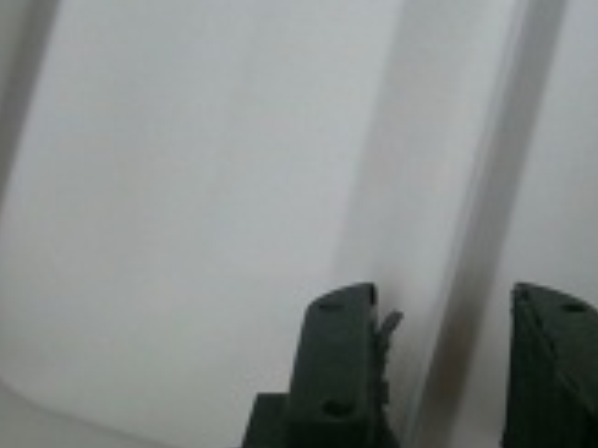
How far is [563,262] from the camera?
167 millimetres

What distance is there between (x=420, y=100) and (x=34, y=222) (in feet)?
0.30

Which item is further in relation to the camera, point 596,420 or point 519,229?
point 519,229

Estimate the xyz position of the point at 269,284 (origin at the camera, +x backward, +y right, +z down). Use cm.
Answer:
(-17.3, -0.6, 1.3)

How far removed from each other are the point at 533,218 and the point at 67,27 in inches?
4.50

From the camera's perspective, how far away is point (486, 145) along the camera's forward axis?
17.3cm

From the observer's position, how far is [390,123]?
17.6 cm

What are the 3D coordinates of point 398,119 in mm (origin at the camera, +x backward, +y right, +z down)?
(-176, 22, -22)

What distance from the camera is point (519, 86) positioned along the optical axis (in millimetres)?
174

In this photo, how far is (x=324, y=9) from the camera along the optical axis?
0.599ft

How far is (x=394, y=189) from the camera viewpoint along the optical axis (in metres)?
0.17

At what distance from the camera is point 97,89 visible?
0.19m

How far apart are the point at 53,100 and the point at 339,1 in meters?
0.07

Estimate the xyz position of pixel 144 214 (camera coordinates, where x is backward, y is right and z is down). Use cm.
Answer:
(-18.0, -3.3, -0.2)

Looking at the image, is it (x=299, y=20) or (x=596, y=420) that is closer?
(x=596, y=420)

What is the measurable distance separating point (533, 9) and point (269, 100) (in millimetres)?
61

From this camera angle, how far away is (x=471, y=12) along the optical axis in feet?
0.58

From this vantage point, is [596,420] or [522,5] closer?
[596,420]

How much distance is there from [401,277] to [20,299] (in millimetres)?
85

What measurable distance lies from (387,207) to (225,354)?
4.7 centimetres

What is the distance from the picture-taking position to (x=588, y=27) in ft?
0.57
